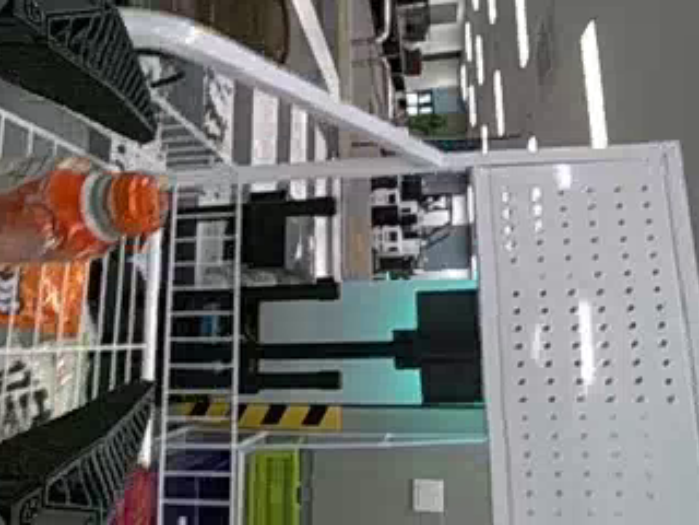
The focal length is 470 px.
Query: How far does the surface at 516,322 sit from the surface at 542,235? Reply in plain English.
Result: Straight-line distance, the surface at 542,235 to the surface at 516,322: 8.7 centimeters.
Query: Along the viewing direction, how far away is the surface at 258,232? Answer in a sentence.
Result: The surface at 258,232 has a depth from the camera of 222.2 centimeters.
Query: Estimate how far from the lens the surface at 516,322 is. Answer in a sentence.
Result: In this image, the depth of the surface at 516,322 is roughly 44.0 centimeters.
Query: what depth is the surface at 542,235 at
Answer in a sentence.
Result: The surface at 542,235 appears at a camera distance of 45.0 centimeters.
